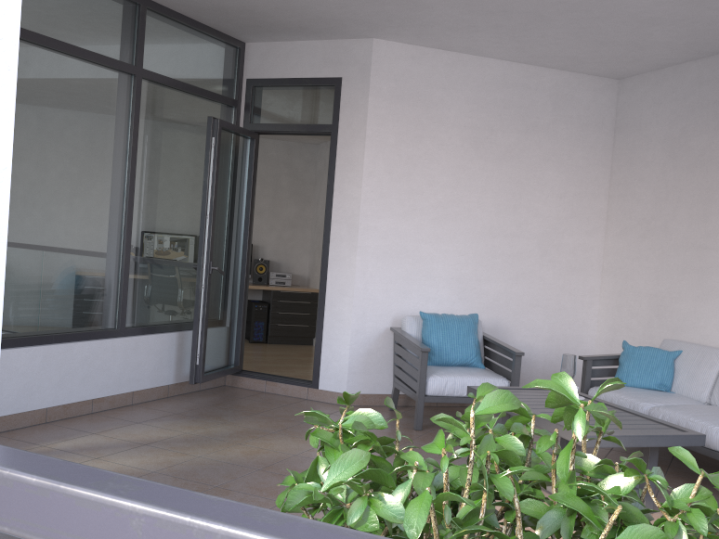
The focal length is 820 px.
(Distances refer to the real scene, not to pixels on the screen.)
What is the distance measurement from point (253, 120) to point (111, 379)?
2480mm

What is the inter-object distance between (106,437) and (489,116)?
12.8 feet

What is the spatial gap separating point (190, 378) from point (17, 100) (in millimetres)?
2377

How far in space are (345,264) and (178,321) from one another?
1.38 m

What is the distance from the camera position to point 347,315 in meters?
6.52

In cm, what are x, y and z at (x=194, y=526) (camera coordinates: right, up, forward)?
(-11, -17, 56)

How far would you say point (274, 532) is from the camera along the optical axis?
54cm

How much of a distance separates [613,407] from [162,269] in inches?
135

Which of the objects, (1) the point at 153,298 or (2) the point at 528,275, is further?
(2) the point at 528,275

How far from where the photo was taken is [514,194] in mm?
6909

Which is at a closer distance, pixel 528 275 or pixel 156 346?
pixel 156 346

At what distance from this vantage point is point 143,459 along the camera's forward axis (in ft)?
15.1

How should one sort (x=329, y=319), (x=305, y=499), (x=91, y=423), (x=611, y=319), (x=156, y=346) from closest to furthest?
(x=305, y=499), (x=91, y=423), (x=156, y=346), (x=329, y=319), (x=611, y=319)

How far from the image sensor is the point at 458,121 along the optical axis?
6.71 m

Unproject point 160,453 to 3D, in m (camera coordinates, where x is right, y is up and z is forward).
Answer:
(-1.15, -1.06, 4.77)

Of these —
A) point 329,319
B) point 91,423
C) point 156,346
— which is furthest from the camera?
point 329,319

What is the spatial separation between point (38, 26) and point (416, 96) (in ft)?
9.35

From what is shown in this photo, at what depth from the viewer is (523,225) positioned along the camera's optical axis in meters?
6.96

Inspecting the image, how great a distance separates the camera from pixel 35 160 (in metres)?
5.11

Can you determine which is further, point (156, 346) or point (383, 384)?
point (383, 384)

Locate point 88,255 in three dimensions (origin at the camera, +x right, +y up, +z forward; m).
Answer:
(-1.82, 0.09, 5.57)

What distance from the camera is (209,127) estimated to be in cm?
619

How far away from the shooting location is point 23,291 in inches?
201
